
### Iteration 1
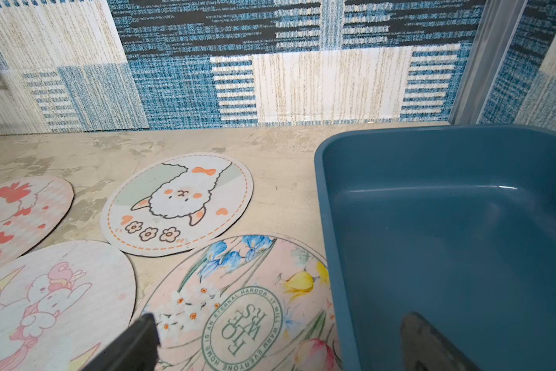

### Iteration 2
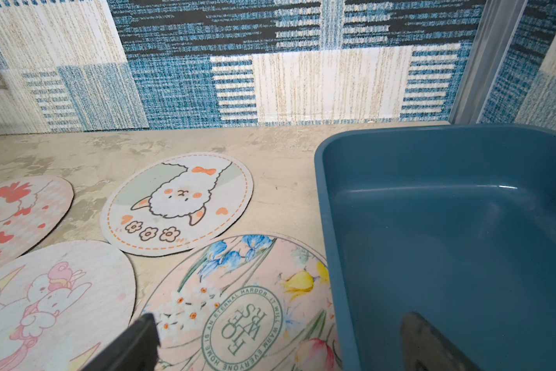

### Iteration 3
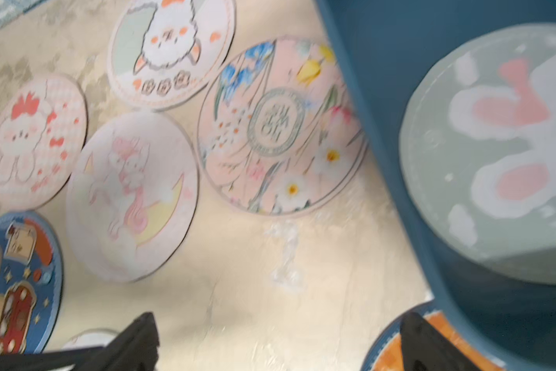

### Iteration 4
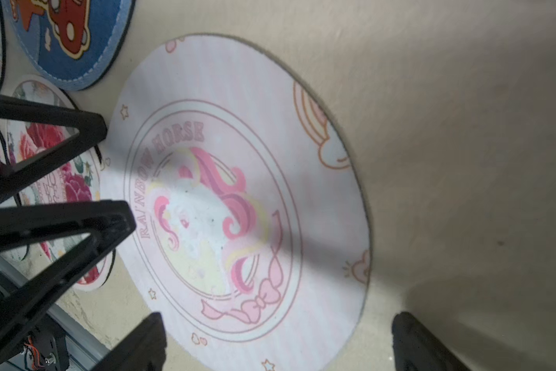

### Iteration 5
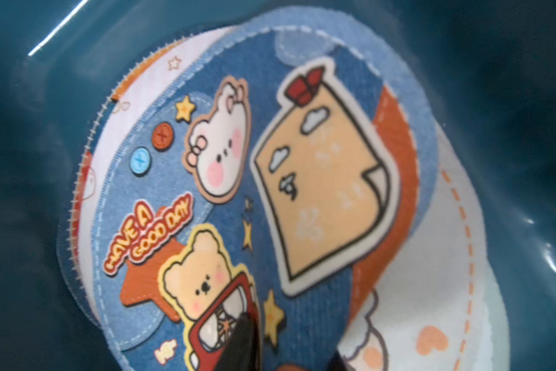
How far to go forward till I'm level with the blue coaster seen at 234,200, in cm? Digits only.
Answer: 3.4
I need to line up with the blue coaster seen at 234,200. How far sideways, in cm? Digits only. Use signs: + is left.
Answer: 2.0
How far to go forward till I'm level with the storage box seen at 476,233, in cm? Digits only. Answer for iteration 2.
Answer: 14.7
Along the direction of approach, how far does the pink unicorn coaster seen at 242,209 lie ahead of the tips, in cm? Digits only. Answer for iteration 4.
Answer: 4.9
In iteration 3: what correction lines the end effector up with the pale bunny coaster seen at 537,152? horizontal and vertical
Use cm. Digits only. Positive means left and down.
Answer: -18.9, -1.9
